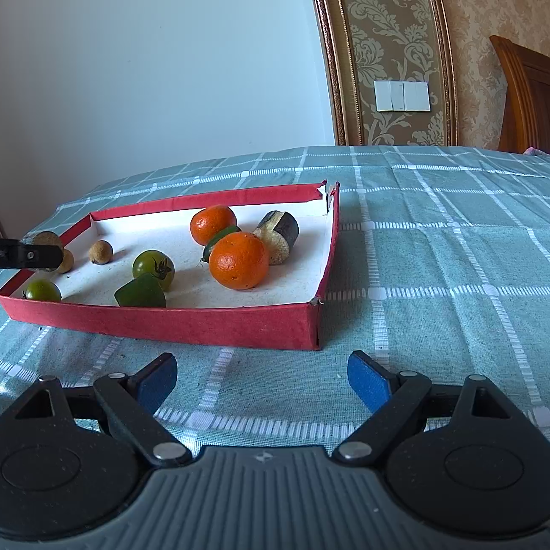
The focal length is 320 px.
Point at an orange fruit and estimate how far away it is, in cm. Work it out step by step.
Location: (239, 260)
Edges: (218, 282), (260, 240)
Span in the image = √((260 - 218)² + (282 - 240)²) = 59 px
True span ≈ 4.2 cm
Depth = focal length · true span / span in the image = 320 · 4.2 / 59 = 22.8 cm
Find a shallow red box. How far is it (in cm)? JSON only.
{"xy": [274, 316], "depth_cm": 16.3}
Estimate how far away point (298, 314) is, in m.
0.16
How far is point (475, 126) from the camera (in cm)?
78.9
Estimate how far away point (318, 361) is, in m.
0.17
